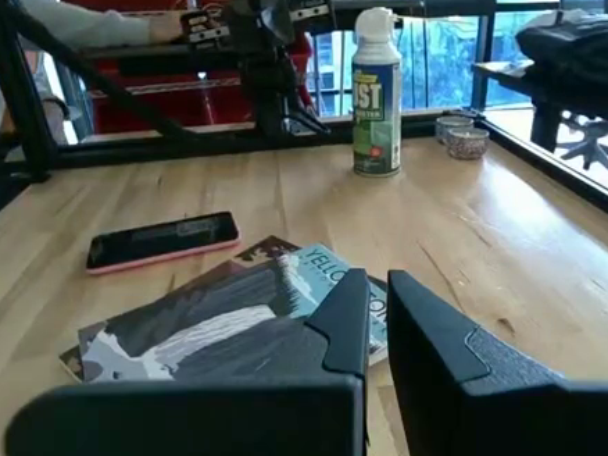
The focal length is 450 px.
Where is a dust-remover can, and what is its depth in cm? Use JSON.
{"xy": [378, 59], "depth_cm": 56.4}
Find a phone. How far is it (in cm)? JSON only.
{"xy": [140, 246], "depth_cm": 46.9}
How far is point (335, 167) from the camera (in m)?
0.665
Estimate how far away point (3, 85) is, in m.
0.621
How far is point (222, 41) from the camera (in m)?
0.551
